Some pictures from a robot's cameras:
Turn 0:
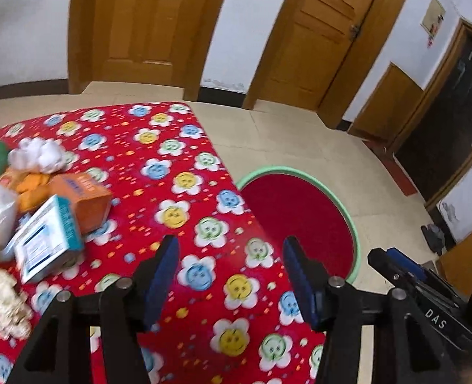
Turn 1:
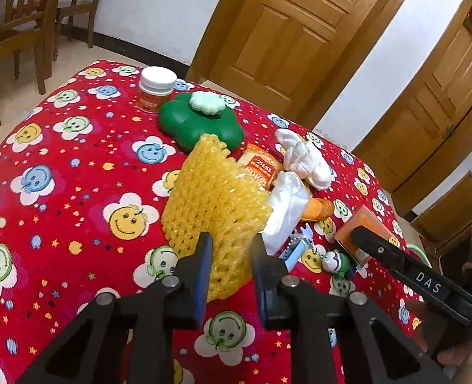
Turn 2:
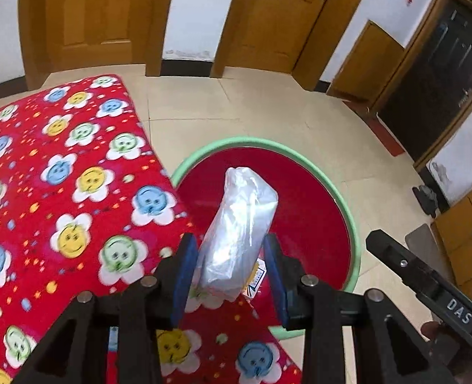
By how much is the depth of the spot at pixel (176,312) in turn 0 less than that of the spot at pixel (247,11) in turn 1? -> 39.2 in
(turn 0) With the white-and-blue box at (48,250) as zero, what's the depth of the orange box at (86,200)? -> 1.5 in
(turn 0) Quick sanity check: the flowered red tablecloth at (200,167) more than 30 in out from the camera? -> No
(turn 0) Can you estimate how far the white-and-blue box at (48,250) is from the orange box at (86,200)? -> 2.3 in
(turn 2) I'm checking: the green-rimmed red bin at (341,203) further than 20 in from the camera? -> No
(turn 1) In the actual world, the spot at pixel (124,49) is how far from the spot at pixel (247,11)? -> 39.2 in
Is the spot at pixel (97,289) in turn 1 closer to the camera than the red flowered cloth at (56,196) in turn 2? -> Yes
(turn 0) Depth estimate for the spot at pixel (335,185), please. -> 53.6 in
